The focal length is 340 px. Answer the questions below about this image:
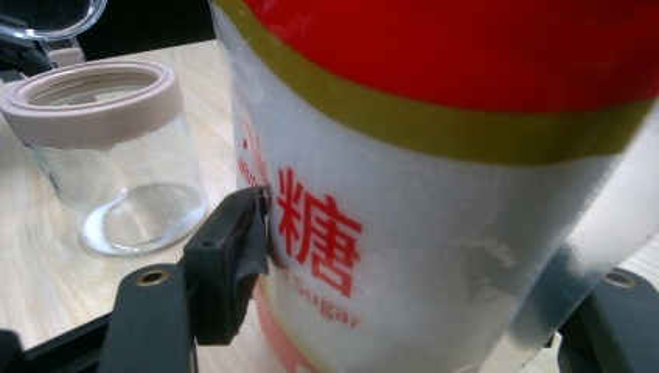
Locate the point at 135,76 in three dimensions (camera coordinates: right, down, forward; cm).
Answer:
(-11.1, -6.3, 19.4)

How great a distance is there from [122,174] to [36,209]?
13.0 cm

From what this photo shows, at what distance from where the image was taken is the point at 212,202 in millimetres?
242

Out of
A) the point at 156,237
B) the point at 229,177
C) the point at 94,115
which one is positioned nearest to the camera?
the point at 94,115

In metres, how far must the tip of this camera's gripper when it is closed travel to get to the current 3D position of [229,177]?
0.180

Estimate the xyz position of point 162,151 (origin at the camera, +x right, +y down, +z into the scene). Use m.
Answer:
(-0.087, -0.018, 0.176)

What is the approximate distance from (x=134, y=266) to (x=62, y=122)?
93 millimetres

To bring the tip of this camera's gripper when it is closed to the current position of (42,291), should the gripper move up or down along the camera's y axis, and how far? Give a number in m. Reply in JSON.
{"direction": "down", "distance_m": 0.052}

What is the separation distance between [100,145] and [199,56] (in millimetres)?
418

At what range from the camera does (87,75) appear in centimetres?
19.2

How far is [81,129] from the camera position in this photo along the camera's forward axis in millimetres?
144

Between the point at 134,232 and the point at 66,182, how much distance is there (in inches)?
1.70

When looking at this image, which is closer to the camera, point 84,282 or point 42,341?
point 42,341

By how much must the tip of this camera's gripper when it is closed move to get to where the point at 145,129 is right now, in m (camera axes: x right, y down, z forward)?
(-0.096, -0.034, 0.048)

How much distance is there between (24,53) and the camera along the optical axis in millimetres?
264

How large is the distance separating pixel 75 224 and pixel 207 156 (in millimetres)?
121

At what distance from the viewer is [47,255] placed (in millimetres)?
206

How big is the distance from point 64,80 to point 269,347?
18.1 centimetres

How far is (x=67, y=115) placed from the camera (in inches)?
5.55

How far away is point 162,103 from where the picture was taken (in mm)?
164

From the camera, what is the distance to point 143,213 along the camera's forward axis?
0.619 feet

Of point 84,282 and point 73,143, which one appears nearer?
point 73,143

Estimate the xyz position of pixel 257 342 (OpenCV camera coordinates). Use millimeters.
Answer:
(-34, 75, 162)

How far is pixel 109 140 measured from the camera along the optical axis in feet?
0.498

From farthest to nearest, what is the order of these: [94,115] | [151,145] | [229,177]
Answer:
[229,177] → [151,145] → [94,115]

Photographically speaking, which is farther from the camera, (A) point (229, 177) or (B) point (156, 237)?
(A) point (229, 177)
